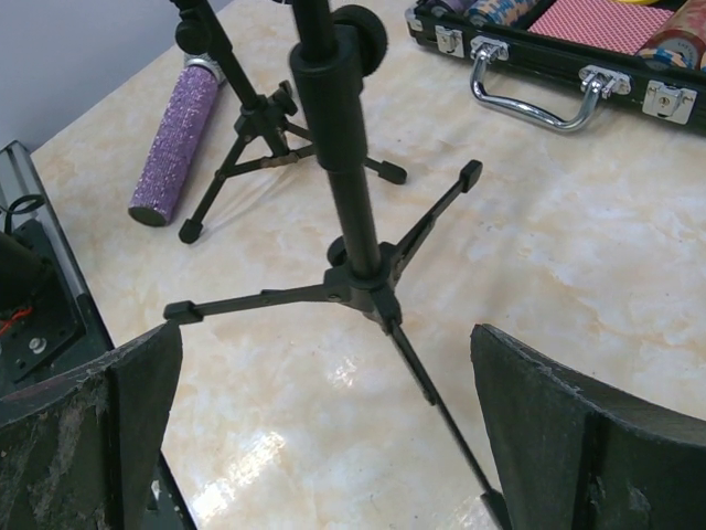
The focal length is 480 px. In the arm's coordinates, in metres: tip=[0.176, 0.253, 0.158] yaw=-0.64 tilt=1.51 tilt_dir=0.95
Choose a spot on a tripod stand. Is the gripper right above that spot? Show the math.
Tripod stand: at (261, 122)
Spot straight below the gripper: (417, 459)
Offset right in the image: about -0.085 m
Offset up in the image: about 0.245 m
Image right, in the arm's axes = (cos(yaw), sin(yaw)) = (cos(-0.64), sin(-0.64)) = (0.802, -0.597)
Image up, in the arm's axes = (-sin(yaw), cos(yaw)) = (0.597, 0.802)
Move = offset right * image right + offset up * image up = -0.085 * (0.802, -0.597) + 0.245 * (0.597, 0.802) = (0.078, 0.247) m
Target = tip + move = (0.176, 0.253) + (0.078, 0.247) = (0.254, 0.500) m
Length of the move = sqrt(0.078^2 + 0.247^2) = 0.259 m
Lined up (within 0.02 m)? 0.259 >= 0.02, so no
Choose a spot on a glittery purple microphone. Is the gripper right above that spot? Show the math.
Glittery purple microphone: at (158, 190)
Spot straight below the gripper: (417, 459)
Offset right in the image: about -0.203 m
Offset up in the image: about 0.241 m
Image right, in the arm's axes = (cos(yaw), sin(yaw)) = (cos(-0.64), sin(-0.64)) = (0.802, -0.597)
Image up, in the arm's axes = (-sin(yaw), cos(yaw)) = (0.597, 0.802)
Move = offset right * image right + offset up * image up = -0.203 * (0.802, -0.597) + 0.241 * (0.597, 0.802) = (-0.019, 0.314) m
Target = tip + move = (0.176, 0.253) + (-0.019, 0.314) = (0.157, 0.567) m
Length of the move = sqrt((-0.019)^2 + 0.314^2) = 0.315 m
Lined up (within 0.02 m)? 0.315 >= 0.02, so no
